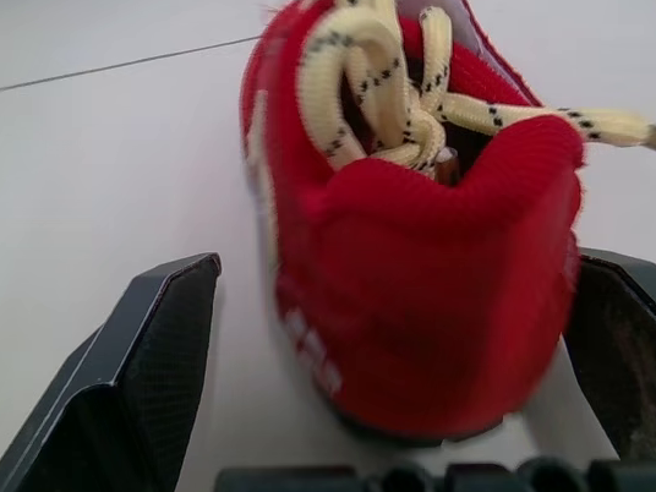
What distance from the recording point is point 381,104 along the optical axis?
0.073 metres

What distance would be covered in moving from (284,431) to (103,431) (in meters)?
0.043

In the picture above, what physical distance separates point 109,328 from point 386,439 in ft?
0.187

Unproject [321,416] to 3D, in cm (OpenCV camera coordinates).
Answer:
(-0.2, 3.5, 9.9)

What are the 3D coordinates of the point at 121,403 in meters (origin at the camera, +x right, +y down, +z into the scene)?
(-0.027, 0.020, 0.061)

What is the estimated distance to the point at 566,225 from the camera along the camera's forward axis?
0.064m

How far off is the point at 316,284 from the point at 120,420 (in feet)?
0.107

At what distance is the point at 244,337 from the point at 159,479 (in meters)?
0.047

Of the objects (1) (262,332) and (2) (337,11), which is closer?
(2) (337,11)

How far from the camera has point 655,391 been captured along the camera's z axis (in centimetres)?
6.7

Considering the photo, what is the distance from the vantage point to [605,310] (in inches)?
3.05

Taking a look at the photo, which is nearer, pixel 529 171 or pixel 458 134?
pixel 529 171

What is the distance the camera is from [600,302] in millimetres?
78

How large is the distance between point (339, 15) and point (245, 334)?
0.239 ft

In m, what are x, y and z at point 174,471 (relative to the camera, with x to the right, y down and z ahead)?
(-0.023, 0.034, 0.071)

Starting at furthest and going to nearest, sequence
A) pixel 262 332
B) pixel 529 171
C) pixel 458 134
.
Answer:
pixel 262 332
pixel 458 134
pixel 529 171

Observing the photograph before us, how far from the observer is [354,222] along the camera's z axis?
0.206 ft

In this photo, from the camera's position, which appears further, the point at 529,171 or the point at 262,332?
the point at 262,332

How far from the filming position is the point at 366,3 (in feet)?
0.226

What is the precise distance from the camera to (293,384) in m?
0.104

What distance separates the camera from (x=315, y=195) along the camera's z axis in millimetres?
70

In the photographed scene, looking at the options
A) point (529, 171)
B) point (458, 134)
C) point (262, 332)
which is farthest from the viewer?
point (262, 332)

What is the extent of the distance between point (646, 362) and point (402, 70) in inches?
2.20
